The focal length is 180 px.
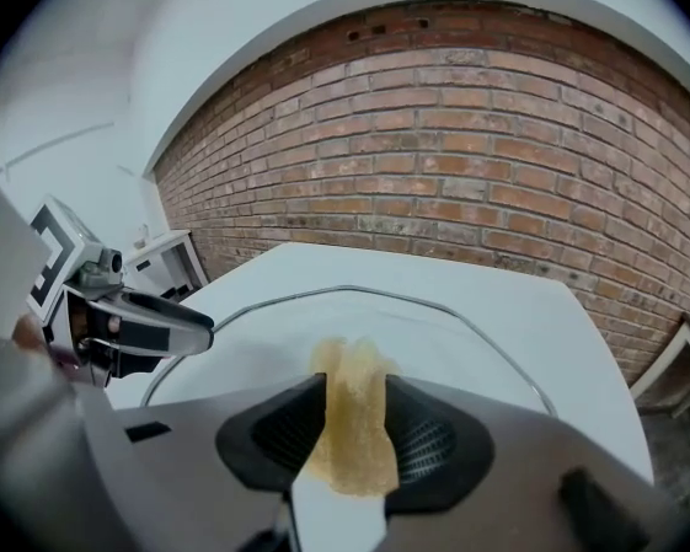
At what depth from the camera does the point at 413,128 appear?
0.393m

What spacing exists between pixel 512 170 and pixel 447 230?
9.19 inches

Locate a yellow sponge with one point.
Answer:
(349, 384)

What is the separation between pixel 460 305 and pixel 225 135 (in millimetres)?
1129

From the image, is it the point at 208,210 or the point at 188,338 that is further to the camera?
the point at 208,210

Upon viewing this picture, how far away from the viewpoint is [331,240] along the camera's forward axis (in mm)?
681

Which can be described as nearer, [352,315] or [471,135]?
[352,315]

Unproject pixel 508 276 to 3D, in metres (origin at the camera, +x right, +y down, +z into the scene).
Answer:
(0.362, -0.004, 0.329)

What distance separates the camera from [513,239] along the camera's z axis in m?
0.387

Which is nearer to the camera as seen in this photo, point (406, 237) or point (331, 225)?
point (406, 237)

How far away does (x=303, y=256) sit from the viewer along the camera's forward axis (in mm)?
499

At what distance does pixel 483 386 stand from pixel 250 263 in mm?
558

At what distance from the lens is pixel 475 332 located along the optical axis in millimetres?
218

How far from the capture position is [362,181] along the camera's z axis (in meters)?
0.526

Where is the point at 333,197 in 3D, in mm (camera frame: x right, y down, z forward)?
(-38, -262, 596)

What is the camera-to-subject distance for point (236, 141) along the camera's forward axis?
2.233 feet

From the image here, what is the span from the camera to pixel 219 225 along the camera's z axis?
103.8 cm

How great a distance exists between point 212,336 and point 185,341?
2.5 centimetres
